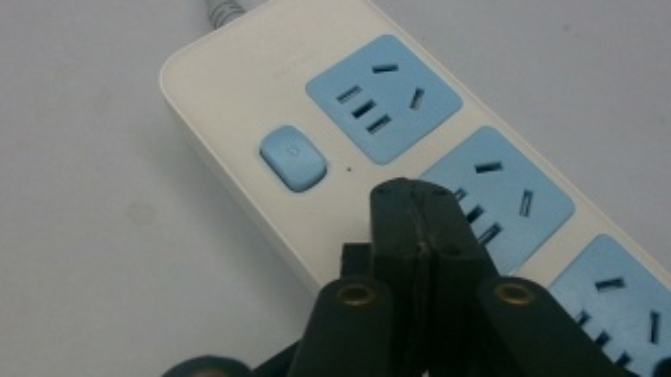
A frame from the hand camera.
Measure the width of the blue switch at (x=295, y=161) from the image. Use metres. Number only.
0.011

